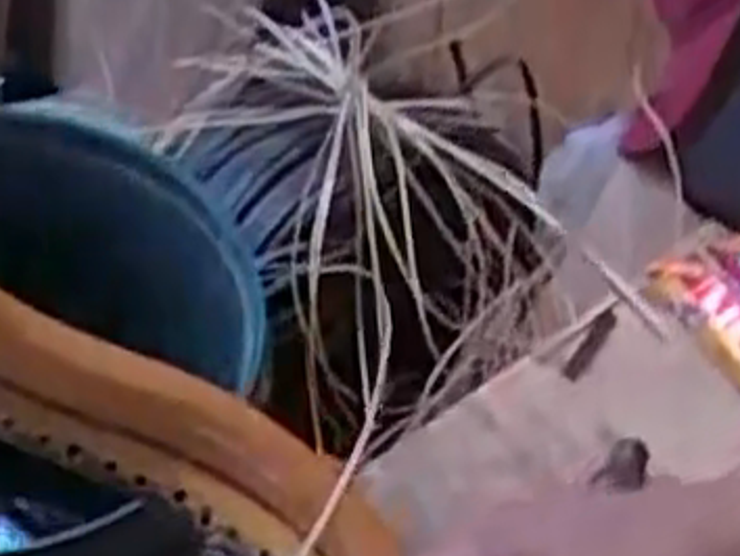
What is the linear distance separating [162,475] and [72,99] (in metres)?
1.016

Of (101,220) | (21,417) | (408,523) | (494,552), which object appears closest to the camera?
(494,552)

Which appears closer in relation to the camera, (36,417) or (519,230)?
(36,417)

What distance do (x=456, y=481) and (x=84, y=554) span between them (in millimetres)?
173

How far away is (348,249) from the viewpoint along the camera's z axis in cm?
92.7

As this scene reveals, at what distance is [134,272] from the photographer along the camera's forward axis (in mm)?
810

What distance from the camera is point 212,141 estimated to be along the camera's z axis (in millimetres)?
972

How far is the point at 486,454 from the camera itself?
2.180 feet

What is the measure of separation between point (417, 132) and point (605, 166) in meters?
0.134

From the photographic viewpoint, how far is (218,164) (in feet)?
3.149

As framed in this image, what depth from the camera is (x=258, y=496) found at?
1.664 feet

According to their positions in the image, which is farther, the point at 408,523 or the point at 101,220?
the point at 101,220

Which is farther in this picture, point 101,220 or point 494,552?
point 101,220

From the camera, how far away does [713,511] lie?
40.8 cm

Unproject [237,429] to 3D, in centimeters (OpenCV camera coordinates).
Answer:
(-4.8, 5.5, 51.0)

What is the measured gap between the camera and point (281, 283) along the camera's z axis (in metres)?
0.916

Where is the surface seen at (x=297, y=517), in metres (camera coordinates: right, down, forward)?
(-0.026, 0.086, 0.505)

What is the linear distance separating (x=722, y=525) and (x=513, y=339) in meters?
0.531

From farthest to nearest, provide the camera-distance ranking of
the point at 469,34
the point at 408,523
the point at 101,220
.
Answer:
the point at 469,34
the point at 101,220
the point at 408,523

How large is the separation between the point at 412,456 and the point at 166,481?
0.583 ft

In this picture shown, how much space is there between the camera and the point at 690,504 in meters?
0.412

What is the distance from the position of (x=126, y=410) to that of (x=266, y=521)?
0.064 meters

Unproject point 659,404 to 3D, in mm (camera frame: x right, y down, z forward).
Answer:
(136, 60, 692)
